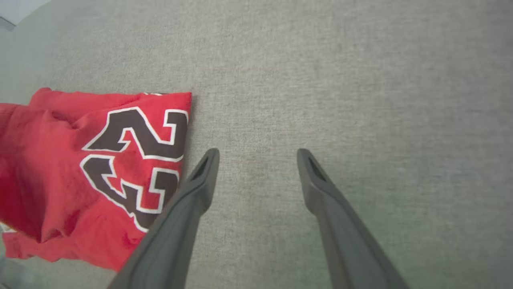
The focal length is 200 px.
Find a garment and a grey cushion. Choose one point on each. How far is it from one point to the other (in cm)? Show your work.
Garment: pixel (91, 145), depth ≈ 14.7 cm
Grey cushion: pixel (367, 81), depth ≈ 12.9 cm
Offset in the image plane ≈ 20.5 cm
Depth offset = 14.7 - 12.9 = 1.8 cm
Distance = √(offset in the image plane² + depth offset²) = √(20.5² + 1.8²) = 20.6 cm
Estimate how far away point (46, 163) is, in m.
0.150
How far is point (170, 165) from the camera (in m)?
0.140
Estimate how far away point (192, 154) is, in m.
0.152
